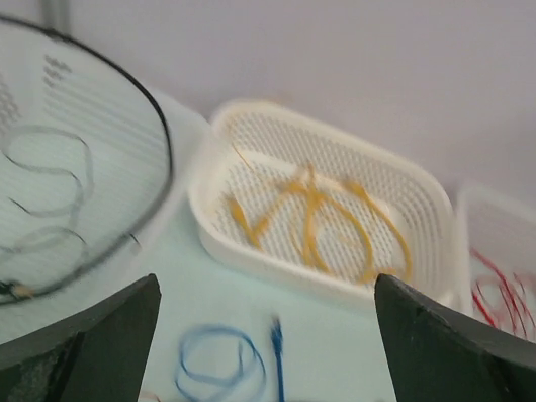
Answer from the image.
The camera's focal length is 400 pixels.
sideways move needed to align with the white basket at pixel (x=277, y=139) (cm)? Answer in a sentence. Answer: Taken left-right from the claw, the white basket at pixel (x=277, y=139) is located 1.3 cm right.
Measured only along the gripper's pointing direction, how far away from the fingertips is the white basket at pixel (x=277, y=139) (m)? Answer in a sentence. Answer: Looking down the gripper's axis, the fingertips are behind the white basket at pixel (x=277, y=139) by 0.388 m.
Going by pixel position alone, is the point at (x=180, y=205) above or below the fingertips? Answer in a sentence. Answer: In the 2D image, the point at (x=180, y=205) is above the fingertips.
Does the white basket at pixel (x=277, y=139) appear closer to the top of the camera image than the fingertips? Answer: Yes.
